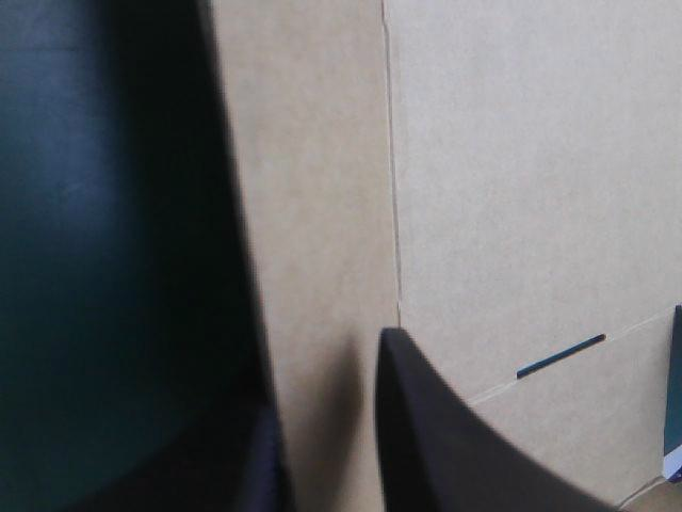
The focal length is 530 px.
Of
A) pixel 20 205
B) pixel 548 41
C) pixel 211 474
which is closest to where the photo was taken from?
pixel 211 474

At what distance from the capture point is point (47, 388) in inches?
4.93

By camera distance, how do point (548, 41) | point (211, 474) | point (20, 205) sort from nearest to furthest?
point (211, 474), point (20, 205), point (548, 41)

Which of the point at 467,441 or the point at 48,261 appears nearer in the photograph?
the point at 467,441

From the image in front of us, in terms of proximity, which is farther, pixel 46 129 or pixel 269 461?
pixel 46 129

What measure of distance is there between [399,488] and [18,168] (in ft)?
0.34

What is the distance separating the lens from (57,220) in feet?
0.40

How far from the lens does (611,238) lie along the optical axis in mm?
229

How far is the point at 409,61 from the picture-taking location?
0.519 feet

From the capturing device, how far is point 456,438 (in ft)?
0.25

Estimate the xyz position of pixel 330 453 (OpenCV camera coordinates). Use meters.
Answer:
(-0.001, 0.044, 0.104)

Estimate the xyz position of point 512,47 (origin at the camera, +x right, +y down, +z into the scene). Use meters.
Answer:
(0.058, -0.061, 0.177)

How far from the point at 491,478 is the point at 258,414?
0.04m

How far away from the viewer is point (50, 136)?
0.12 metres

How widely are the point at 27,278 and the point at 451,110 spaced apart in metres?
0.13

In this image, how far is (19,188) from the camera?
0.387 feet

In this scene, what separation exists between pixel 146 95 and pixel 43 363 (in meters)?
0.07

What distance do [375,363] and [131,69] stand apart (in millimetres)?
90

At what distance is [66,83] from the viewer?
12.0 centimetres

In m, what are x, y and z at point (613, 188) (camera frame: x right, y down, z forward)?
(0.116, -0.017, 0.223)

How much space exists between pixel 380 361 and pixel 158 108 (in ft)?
0.27

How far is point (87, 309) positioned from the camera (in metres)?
0.13

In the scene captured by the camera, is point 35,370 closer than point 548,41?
Yes
